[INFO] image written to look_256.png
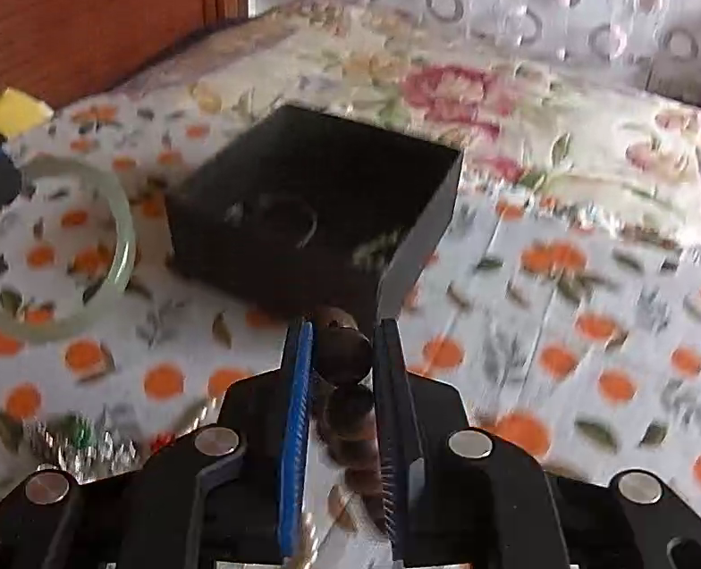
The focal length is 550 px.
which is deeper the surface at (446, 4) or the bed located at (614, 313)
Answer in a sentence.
That would be the surface at (446, 4).

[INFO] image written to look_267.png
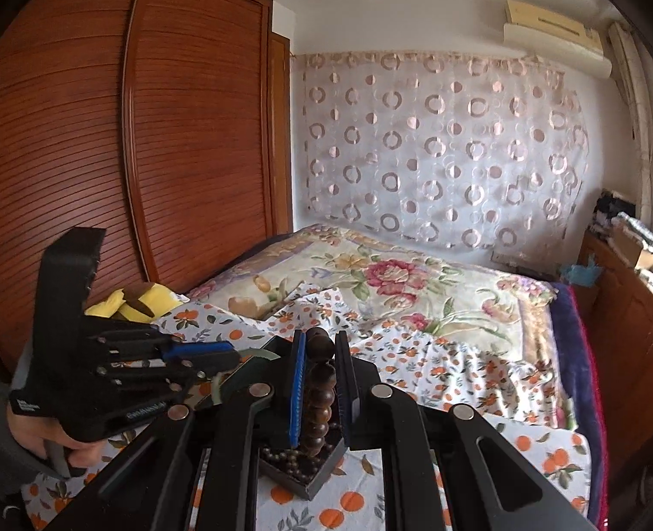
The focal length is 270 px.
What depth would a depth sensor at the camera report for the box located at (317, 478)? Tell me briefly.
Maybe 6.0 inches.

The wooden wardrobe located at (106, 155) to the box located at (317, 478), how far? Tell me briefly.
roughly 38.4 inches

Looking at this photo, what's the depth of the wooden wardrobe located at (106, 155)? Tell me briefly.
22.9 inches.

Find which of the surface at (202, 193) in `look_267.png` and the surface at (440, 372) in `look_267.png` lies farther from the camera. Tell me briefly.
The surface at (202, 193) in `look_267.png`, I'd say.

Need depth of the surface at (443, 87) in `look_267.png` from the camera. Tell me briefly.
Looks like 56.1 inches.

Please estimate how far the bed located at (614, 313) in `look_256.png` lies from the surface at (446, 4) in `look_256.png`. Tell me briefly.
approx 78.0 inches

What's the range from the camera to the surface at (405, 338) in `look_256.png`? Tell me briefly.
11.3 inches from the camera.

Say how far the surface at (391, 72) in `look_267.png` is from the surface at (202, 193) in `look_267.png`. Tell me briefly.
Around 63.6 inches, point to point.

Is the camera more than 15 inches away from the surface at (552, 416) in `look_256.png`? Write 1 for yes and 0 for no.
0

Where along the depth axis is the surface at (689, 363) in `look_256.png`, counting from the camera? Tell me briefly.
10.7 inches.

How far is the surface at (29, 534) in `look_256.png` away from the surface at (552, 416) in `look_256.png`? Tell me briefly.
Somewhere around 9.4 inches.

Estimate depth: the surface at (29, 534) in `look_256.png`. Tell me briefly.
Close to 2.4 inches.

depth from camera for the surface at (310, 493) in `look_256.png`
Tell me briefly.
Looks like 8.8 inches.

